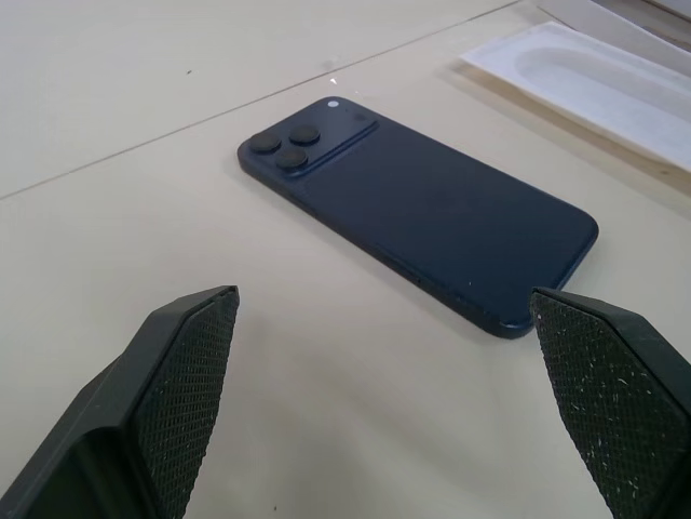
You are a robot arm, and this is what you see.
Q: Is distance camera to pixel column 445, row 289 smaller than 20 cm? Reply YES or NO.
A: YES
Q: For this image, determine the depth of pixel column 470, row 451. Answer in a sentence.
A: From the look of it, pixel column 470, row 451 is 11.5 cm from the camera.
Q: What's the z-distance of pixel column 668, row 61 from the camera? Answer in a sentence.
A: The distance from the camera to pixel column 668, row 61 is 25.9 cm.
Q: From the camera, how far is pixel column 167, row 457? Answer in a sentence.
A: Looking through the camera, pixel column 167, row 457 is about 6.5 cm away.
